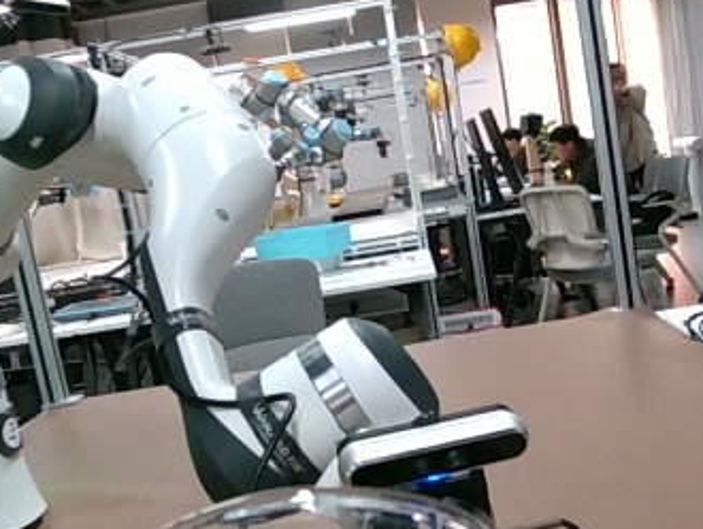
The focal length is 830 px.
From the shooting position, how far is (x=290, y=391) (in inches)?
22.67

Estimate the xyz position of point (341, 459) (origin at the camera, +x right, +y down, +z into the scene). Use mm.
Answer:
(-5, 112, 475)

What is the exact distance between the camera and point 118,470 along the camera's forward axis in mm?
1194

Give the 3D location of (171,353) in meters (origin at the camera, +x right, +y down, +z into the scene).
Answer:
(-0.134, 0.066, 0.623)

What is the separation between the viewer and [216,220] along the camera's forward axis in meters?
0.675

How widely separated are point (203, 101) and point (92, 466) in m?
0.716

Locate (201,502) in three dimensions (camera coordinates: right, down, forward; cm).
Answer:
(-18.2, 28.9, 100.8)

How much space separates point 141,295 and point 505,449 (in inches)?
13.43

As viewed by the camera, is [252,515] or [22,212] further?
[22,212]

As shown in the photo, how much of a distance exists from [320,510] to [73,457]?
49.01 inches

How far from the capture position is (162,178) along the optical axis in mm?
692

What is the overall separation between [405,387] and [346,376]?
42mm

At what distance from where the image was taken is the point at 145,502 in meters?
1.045

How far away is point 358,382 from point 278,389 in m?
0.059

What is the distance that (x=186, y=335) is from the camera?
24.68 inches

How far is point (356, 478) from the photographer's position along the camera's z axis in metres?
0.461

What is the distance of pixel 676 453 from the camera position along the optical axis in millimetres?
895

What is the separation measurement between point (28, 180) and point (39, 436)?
2.469 feet

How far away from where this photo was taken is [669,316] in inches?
58.47
